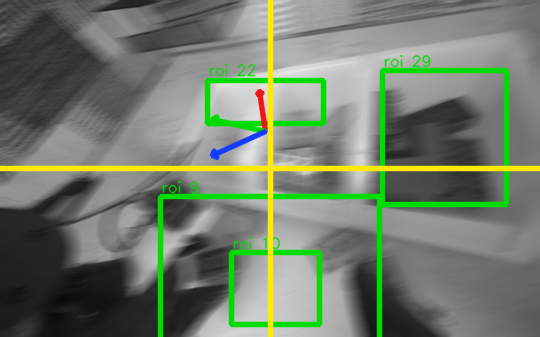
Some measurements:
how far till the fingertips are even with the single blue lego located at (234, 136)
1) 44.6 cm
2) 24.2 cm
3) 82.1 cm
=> 2)
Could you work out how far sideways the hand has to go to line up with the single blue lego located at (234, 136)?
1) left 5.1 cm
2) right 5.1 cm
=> 1)
